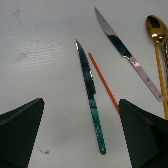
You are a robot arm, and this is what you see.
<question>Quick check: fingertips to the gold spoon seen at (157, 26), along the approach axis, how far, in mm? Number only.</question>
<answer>186</answer>
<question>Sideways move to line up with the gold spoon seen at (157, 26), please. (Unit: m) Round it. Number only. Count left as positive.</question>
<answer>-0.15</answer>
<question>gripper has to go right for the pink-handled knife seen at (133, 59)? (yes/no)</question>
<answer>Yes.</answer>
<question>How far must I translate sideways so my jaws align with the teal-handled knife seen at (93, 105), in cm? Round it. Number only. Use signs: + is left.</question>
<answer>-2</answer>
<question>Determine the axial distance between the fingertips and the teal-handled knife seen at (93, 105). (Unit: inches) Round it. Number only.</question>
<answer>2</answer>
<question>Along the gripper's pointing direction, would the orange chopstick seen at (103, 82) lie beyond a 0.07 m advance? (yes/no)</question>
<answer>Yes.</answer>
